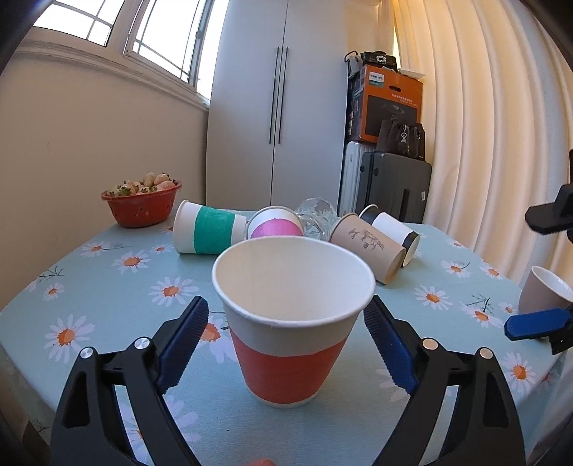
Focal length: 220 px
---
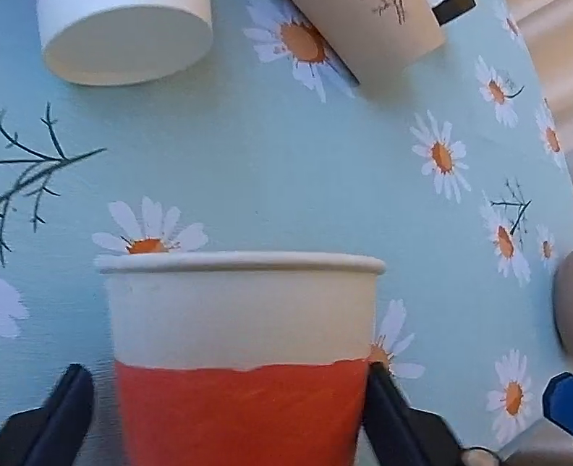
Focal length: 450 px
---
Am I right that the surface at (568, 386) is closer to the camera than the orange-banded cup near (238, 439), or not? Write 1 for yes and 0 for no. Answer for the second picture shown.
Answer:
0
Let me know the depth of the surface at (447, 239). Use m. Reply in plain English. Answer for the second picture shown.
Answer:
The z-distance from the camera to the surface at (447, 239) is 0.235 m.
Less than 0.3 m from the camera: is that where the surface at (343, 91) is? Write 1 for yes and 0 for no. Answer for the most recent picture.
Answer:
1
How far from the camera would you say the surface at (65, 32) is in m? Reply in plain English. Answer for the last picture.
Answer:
The distance from the camera to the surface at (65, 32) is 0.104 m.
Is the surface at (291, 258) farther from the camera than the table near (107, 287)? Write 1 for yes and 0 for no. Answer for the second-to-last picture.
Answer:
0
